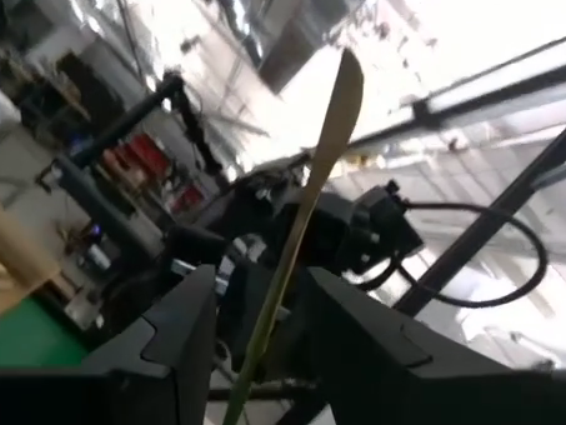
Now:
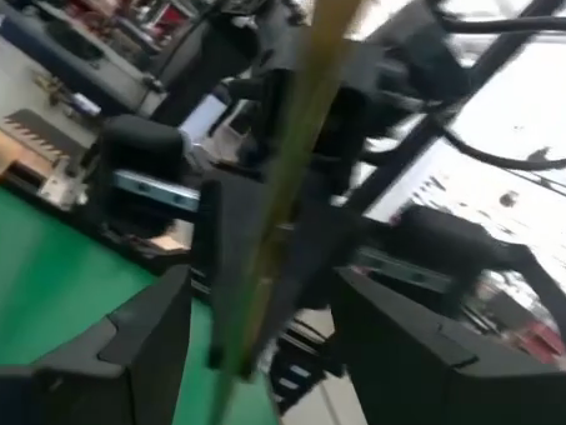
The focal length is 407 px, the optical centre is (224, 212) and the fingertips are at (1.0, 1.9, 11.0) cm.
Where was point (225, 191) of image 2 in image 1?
[250, 274]
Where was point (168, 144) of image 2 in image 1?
[217, 241]
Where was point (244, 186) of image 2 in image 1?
[264, 274]
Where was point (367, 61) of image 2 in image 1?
[346, 207]
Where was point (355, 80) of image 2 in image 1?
[339, 214]
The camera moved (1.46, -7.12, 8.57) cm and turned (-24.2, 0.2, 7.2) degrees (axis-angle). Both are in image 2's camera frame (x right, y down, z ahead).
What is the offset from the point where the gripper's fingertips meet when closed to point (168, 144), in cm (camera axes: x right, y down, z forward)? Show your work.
Same point in image 1: (217, 241)
Lens distortion: small
With the camera's turn undone = (217, 241) rotated by (24.2, -0.2, -7.2) degrees = (208, 64)
Shift in y = 64 − 144 = -80 px
Pixels from centre = 64 − 212 = -148 px
Depth = (focal length × move down − pixels from centre × move ahead) ÷ shift = (407 × (-7.12) − (-148) × 8.57) ÷ (-80) = (-2897.84 − (-1268.36)) ÷ (-80) = -1629.48 ÷ (-80) = 20.4 cm
Right of the camera = (x − centre x) × depth ÷ focal length = (168 − 224) × 20.4 ÷ 407 = -2.8 cm
Down from the camera = (y − centre y) × depth ÷ focal length = (144 − 212) × 20.4 ÷ 407 = -3.4 cm
Offset = (right, down, depth) − fingertips = (-2.8, -3.4, 20.4) − (1.0, 1.9, 11.0) = (-3.8, -5.3, 9.4) cm
Between the fingers? no
